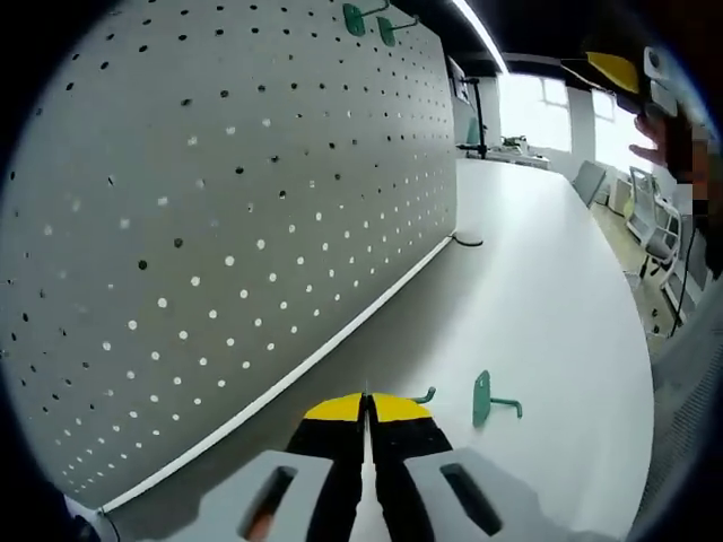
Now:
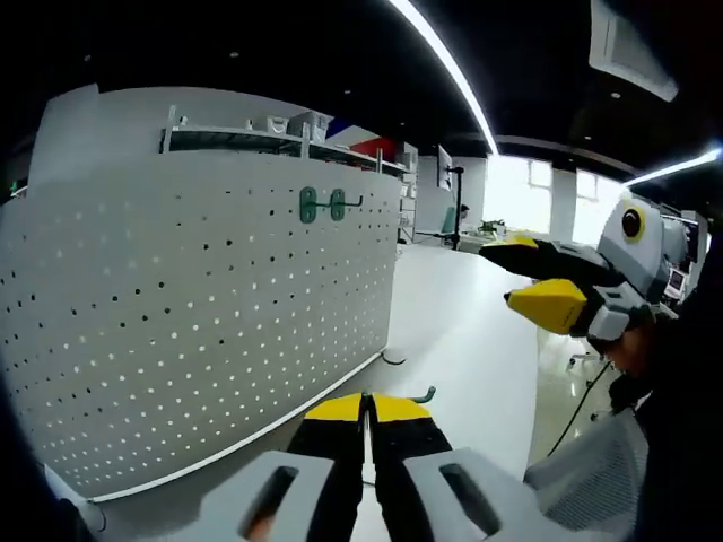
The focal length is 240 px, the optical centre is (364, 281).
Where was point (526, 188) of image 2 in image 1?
[542, 105]
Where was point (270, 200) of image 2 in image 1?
[308, 4]
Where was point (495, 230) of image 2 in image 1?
[518, 146]
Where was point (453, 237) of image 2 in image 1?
[480, 148]
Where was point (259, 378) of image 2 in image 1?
[306, 250]
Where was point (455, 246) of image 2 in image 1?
[484, 157]
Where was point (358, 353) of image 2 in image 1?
[431, 231]
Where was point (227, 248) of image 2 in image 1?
[252, 37]
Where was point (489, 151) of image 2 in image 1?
[498, 70]
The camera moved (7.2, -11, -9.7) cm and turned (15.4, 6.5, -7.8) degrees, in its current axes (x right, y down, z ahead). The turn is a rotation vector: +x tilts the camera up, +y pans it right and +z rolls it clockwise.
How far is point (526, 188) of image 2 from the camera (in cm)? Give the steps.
In image 1: (542, 105)
Lens distortion: too large to triangulate
Depth ≈ 429.2 cm
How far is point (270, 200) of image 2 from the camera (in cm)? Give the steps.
In image 1: (308, 4)
Lens distortion: too large to triangulate
Depth ≈ 23.3 cm
